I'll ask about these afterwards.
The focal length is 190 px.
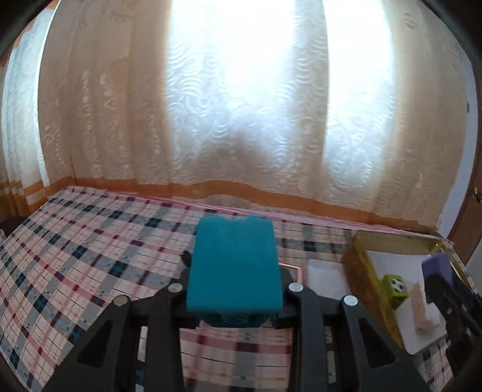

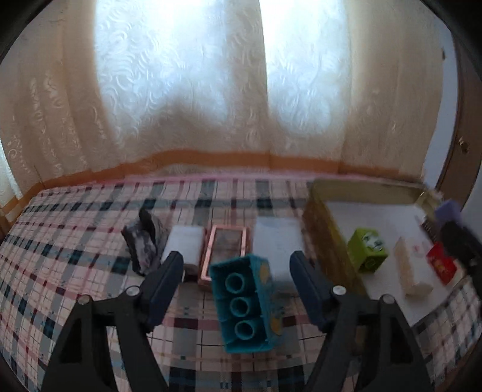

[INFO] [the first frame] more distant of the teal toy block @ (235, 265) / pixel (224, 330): Pixel (224, 330)
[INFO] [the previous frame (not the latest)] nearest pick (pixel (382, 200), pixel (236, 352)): Pixel (236, 352)
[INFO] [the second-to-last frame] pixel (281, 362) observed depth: 12.1 cm
